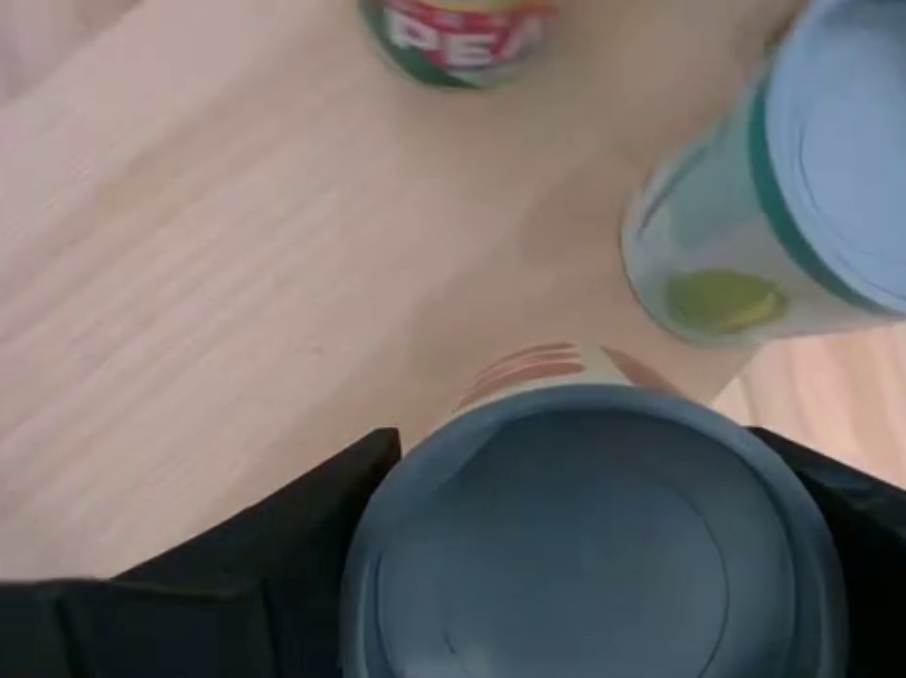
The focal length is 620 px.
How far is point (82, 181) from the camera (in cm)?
16.6
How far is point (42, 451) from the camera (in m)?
0.161
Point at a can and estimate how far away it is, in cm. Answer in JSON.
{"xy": [595, 536], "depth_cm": 9.4}
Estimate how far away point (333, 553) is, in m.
0.076
